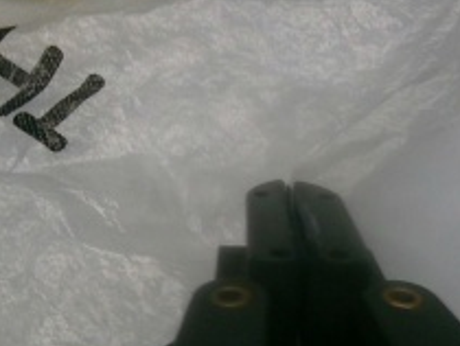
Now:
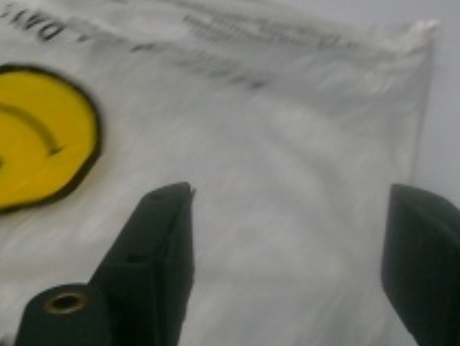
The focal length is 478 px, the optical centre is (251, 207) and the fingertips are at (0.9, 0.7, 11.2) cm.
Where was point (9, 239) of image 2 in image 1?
[72, 4]
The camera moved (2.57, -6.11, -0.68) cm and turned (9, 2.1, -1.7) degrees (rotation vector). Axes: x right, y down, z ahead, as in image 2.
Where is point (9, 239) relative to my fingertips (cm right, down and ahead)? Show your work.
In image 1: (72, 4)
Lens distortion: small
Corrected for the turn = (72, 4) rotated by (-9, -2.1, 1.7) degrees = (67, 80)
Shift in y = 80 − 239 = -159 px
Pixels from centre = 80 − 207 = -127 px
Depth = (focal length × move down − pixels from centre × move ahead) / shift = (478 × (-6.11) − (-127) × (-0.68)) / (-159) = (-2920.58 − 86.36) / (-159) = -3006.94 / (-159) = 18.9 cm
Right of the camera = (x − centre x) × depth / focal length = (9 − 251) × 18.9 / 478 = -9.6 cm
Down from the camera = (y − centre y) × depth / focal length = (239 − 207) × 18.9 / 478 = 1.3 cm
From the fingertips = (right, down, depth) − fingertips = (-9.6, 1.3, 18.9) − (0.9, 0.7, 11.2) = (-10.5, 0.6, 7.7) cm
Would the fingertips close on that exact spot? no
